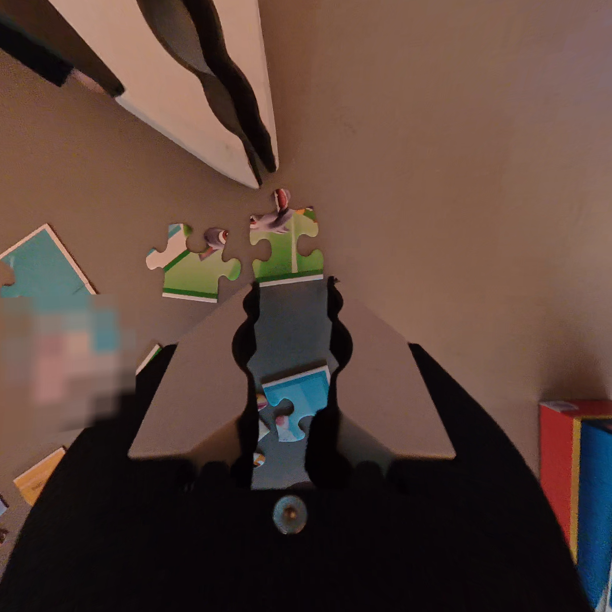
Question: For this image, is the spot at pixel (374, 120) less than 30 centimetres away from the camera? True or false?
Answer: True

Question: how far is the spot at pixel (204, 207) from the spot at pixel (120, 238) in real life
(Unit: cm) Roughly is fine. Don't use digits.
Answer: Five centimetres

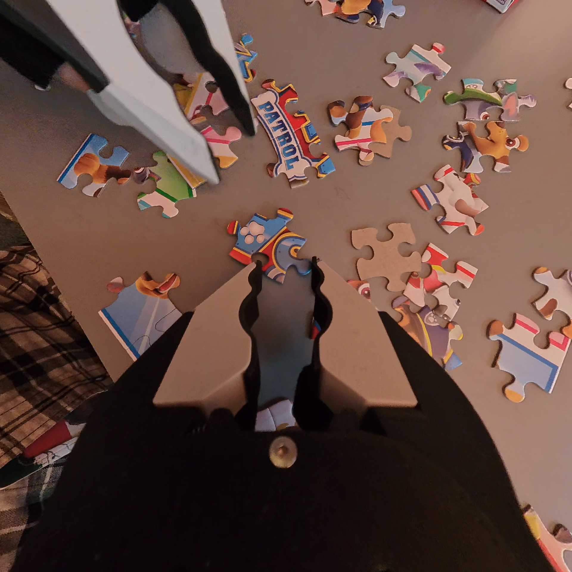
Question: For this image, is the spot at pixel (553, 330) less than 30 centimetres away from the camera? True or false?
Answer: True

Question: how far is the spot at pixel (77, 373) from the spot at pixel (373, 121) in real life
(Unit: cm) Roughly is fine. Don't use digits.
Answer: Thirty-two centimetres

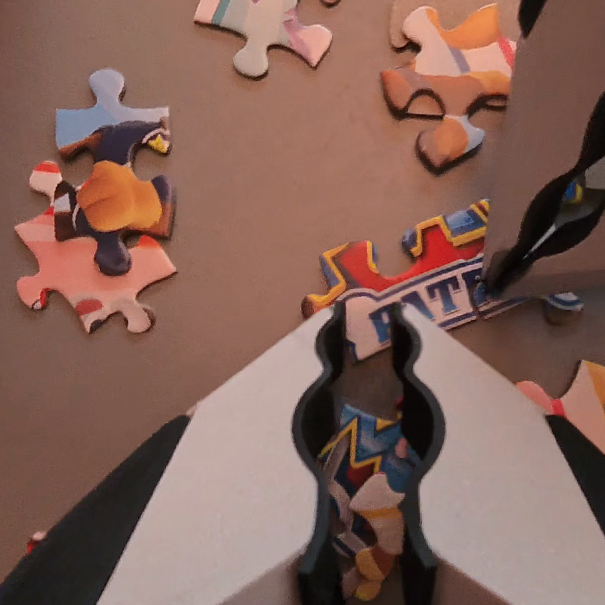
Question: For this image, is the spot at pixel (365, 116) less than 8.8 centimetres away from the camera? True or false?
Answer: False

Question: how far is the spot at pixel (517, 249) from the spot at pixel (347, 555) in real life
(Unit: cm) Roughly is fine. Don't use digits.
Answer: Ten centimetres

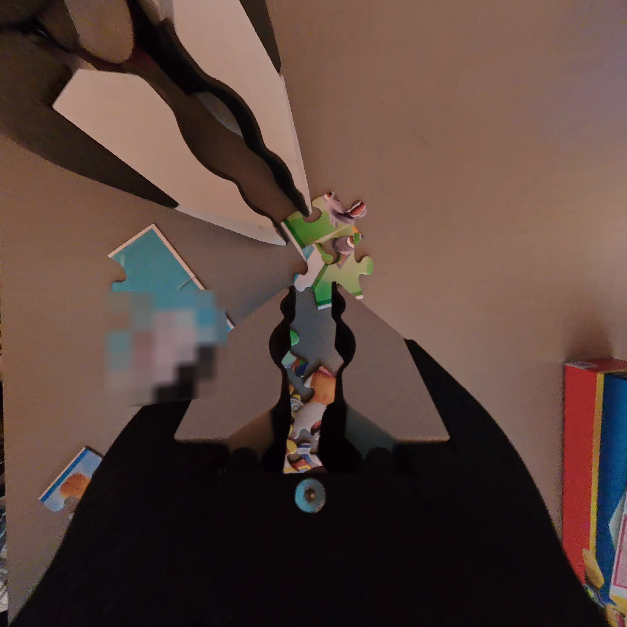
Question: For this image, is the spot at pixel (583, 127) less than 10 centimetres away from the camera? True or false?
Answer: False

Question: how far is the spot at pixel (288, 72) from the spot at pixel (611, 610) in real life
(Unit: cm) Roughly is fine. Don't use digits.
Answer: Thirty-seven centimetres

